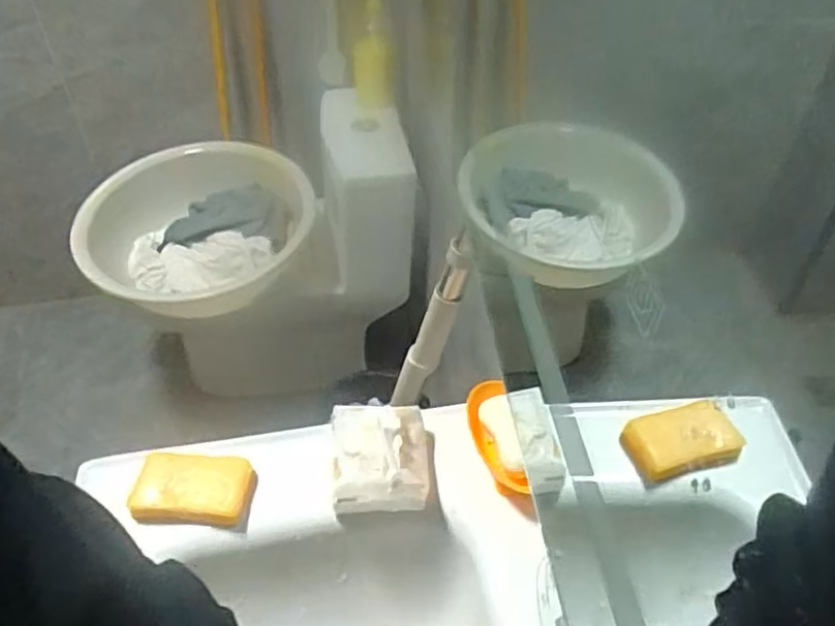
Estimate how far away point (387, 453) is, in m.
0.63
